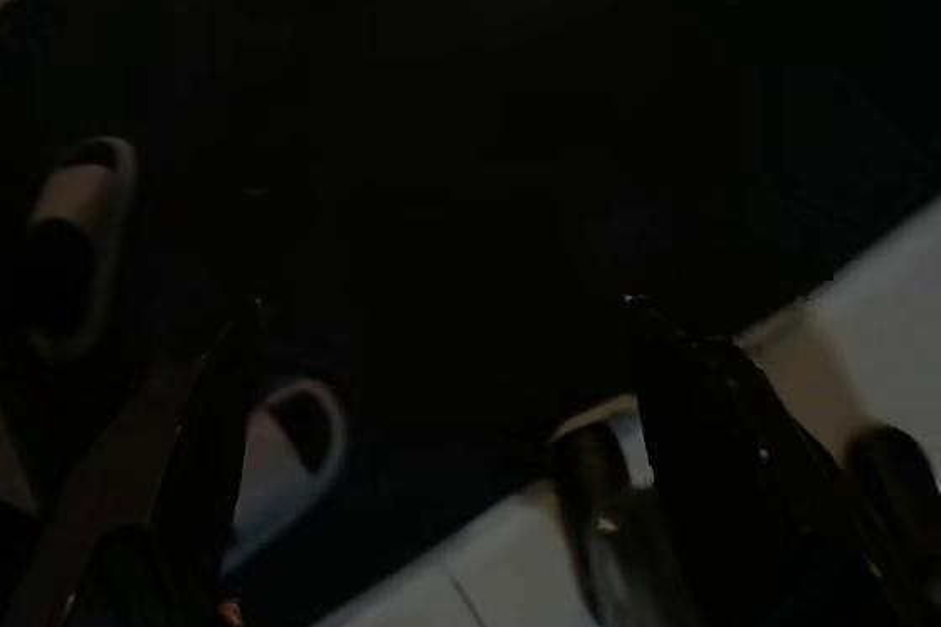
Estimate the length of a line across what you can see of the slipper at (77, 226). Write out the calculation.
Real size ≈ 28.3 cm
Edges: (49, 359), (96, 137)
Size in the image = √((96 − 49)² + (359 − 137)²) = 227 px
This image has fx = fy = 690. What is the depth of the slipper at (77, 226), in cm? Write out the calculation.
Depth = focal length × real size ÷ size in the image = 690 × 28.3 ÷ 227 = 86.0 cm
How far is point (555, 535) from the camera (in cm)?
66.5
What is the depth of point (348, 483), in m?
0.696
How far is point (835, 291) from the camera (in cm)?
68.1
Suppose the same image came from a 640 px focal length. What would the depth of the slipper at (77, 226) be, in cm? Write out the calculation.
Depth = focal length × real size ÷ size in the image = 640 × 28.3 ÷ 227 = 79.8 cm
